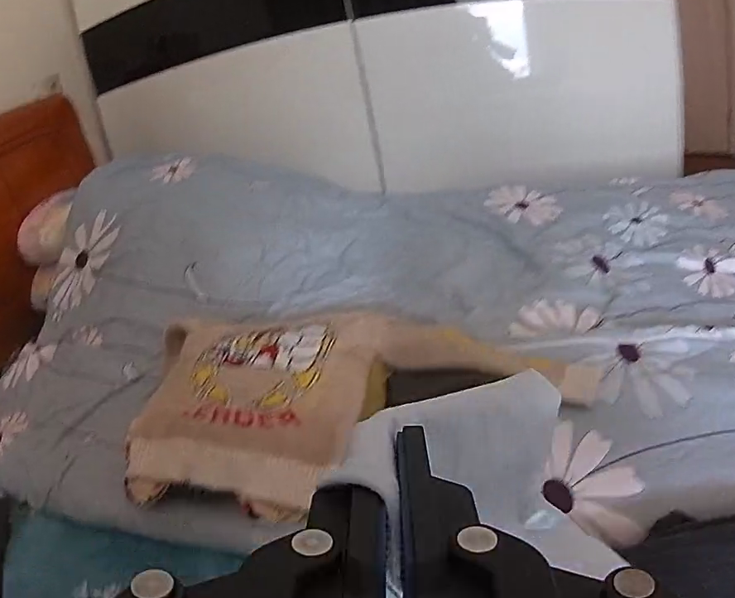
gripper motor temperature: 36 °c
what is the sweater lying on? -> a flowered quilt on the bed
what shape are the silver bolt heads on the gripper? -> round
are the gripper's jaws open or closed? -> the jaws are closed, or very nearly so.
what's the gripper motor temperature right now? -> 36 °c
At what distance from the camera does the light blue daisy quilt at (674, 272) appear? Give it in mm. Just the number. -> 858
